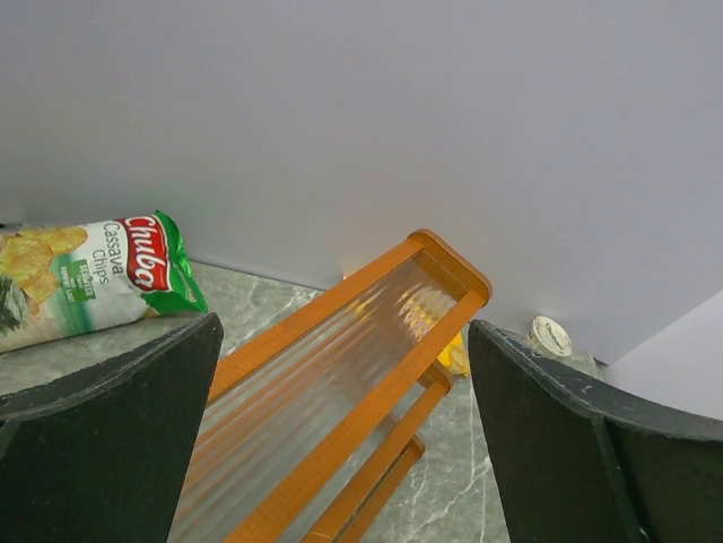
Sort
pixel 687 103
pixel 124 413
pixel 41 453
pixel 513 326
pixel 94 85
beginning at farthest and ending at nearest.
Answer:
pixel 513 326 → pixel 687 103 → pixel 94 85 → pixel 124 413 → pixel 41 453

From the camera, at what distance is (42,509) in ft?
0.228

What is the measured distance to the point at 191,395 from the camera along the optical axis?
4.94 inches

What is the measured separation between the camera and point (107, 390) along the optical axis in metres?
0.085

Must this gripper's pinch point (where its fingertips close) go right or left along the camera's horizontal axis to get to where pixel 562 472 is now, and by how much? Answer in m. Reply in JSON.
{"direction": "right", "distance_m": 0.042}

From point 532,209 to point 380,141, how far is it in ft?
0.892

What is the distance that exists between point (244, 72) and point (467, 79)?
0.265m

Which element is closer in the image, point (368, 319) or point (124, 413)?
point (124, 413)

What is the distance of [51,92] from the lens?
0.510m

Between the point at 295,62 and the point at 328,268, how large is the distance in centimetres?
35.3

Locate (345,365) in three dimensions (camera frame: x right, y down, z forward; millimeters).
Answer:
(-12, 72, 347)

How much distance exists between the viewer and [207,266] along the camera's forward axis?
2.361 ft

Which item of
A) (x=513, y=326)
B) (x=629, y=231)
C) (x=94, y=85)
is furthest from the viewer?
(x=513, y=326)

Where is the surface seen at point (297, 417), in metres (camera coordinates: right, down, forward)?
(-0.043, 0.099, 0.304)

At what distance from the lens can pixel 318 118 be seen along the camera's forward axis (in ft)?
1.837

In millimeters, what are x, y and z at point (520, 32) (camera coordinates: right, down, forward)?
(180, -272, 492)

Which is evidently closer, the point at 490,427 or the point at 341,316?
the point at 490,427

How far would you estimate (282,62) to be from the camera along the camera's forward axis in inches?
19.92

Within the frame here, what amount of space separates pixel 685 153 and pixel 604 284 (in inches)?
11.00

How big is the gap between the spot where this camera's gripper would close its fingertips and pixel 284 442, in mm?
173

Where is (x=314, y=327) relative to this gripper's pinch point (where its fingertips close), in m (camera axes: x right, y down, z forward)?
(-0.030, 0.024, 0.203)

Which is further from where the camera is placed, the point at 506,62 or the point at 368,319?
the point at 506,62

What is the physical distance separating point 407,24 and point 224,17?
0.197m

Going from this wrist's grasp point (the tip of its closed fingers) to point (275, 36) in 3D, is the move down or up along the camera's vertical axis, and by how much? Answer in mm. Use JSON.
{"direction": "up", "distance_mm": 280}

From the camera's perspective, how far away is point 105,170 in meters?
0.593

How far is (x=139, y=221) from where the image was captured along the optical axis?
0.592m

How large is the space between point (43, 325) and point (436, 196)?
21.12 inches
